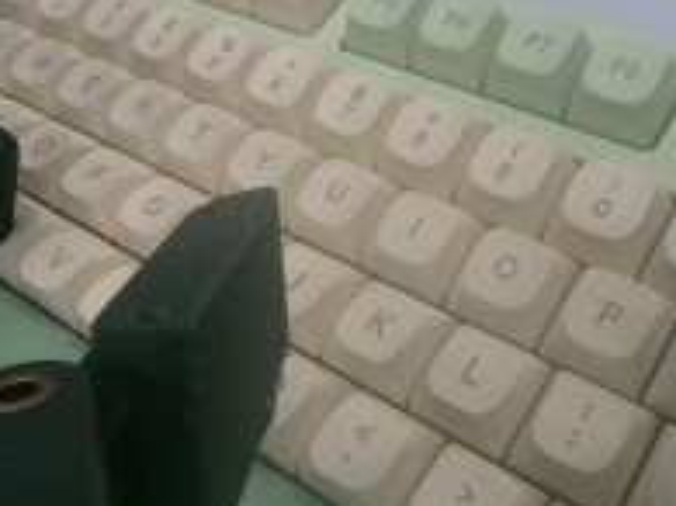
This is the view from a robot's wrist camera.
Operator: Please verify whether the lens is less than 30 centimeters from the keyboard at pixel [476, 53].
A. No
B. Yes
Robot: B. Yes
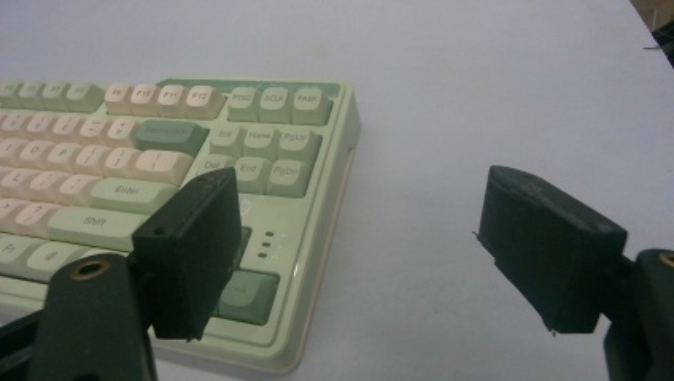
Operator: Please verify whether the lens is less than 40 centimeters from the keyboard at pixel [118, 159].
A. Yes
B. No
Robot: A. Yes
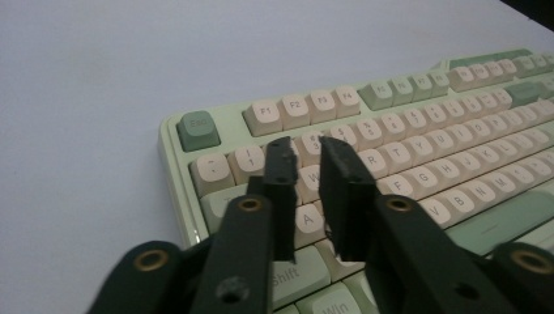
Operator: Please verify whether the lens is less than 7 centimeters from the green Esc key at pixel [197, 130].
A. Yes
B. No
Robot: B. No
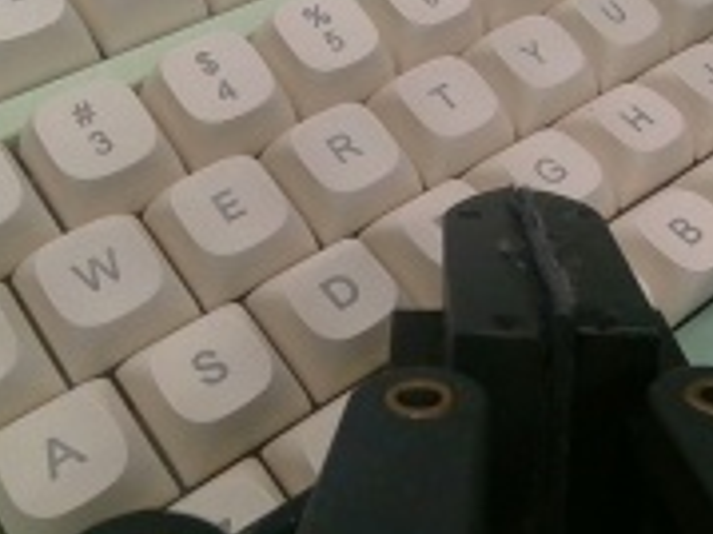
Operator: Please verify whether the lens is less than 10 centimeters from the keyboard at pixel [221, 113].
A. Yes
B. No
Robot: B. No
